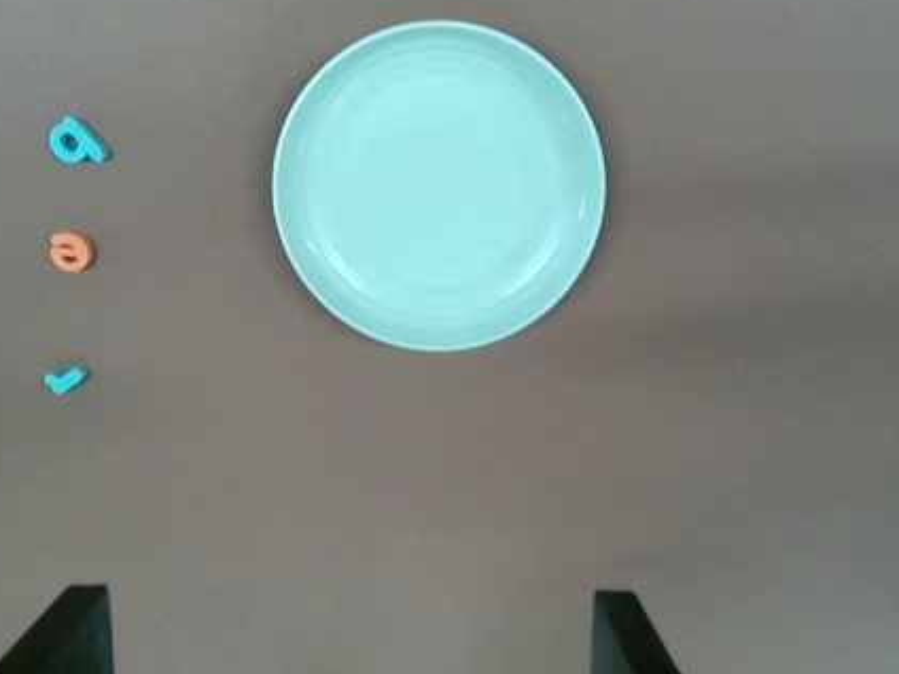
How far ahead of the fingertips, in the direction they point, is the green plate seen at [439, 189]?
Estimated 360 millimeters.
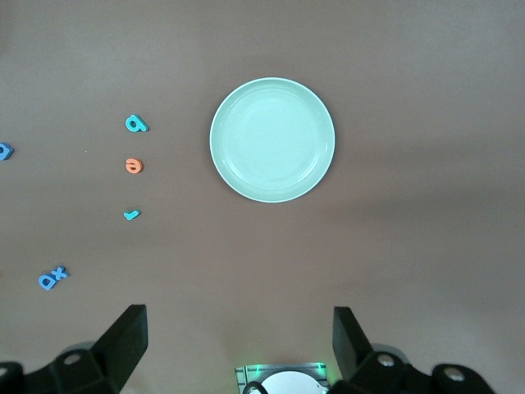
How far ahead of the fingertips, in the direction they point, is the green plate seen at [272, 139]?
Estimated 375 millimeters.
